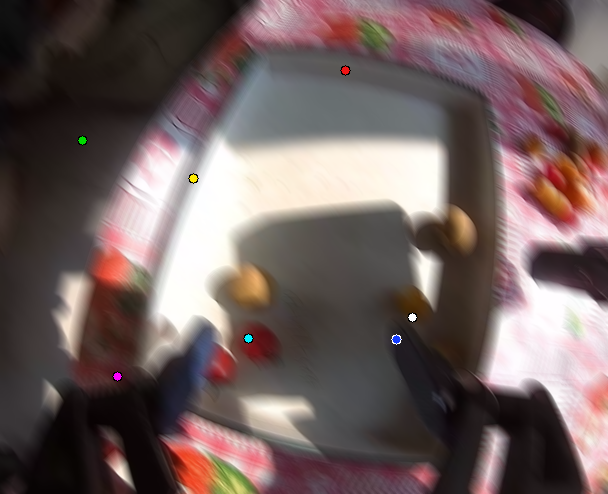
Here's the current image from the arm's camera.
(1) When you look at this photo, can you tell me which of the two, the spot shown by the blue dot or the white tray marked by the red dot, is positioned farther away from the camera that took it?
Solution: the white tray marked by the red dot
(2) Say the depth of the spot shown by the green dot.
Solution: around 40.5 inches
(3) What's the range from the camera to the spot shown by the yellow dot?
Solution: around 6.9 inches
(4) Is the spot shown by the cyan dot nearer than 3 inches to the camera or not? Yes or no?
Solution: no
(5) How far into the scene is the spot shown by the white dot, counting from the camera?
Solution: around 6.3 inches
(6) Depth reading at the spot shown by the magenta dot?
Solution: around 6.6 inches
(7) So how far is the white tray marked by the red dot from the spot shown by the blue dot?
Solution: around 9.0 inches
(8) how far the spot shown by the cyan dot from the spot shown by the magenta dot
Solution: around 5.1 inches
